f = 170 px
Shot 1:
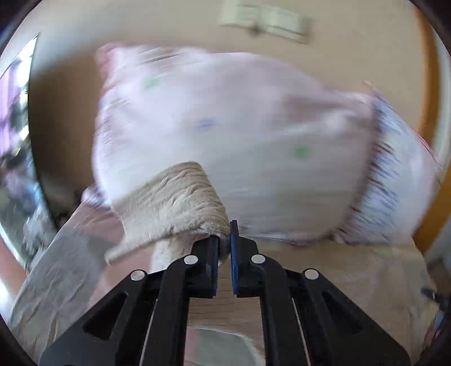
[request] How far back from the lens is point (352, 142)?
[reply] 219 mm
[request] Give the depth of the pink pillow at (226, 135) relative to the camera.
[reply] 217 mm
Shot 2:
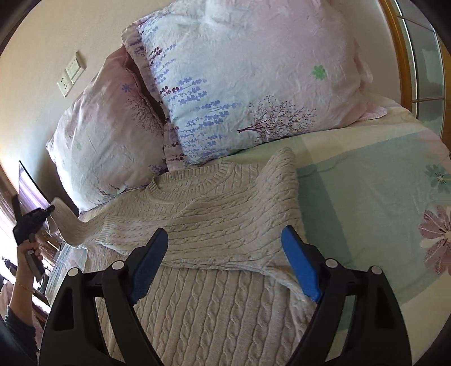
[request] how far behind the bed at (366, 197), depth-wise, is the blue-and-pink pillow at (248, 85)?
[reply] 86 mm
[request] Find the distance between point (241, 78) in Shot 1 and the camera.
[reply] 202 mm
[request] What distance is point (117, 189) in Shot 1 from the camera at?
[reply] 220 mm
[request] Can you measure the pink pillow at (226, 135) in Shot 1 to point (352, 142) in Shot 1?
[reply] 203 mm
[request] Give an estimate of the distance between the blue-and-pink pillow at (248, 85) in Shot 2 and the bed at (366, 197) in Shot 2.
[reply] 229 mm
